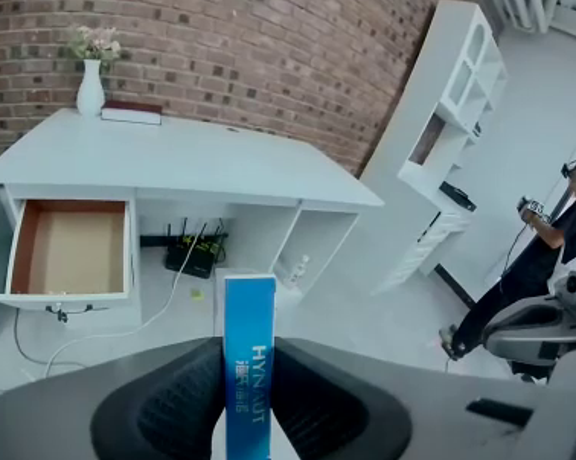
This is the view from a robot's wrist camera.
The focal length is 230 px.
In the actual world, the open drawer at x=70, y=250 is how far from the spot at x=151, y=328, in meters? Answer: approx 0.57 meters
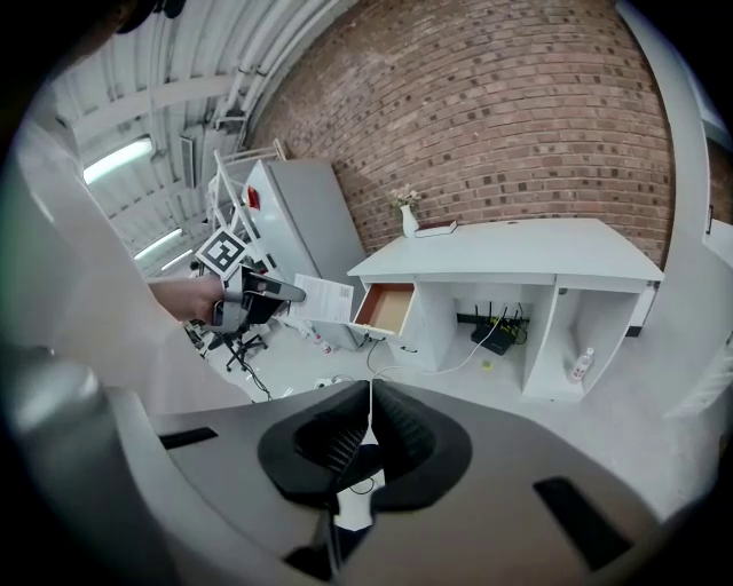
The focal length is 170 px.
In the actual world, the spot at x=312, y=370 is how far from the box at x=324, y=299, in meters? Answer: approx 1.40 meters
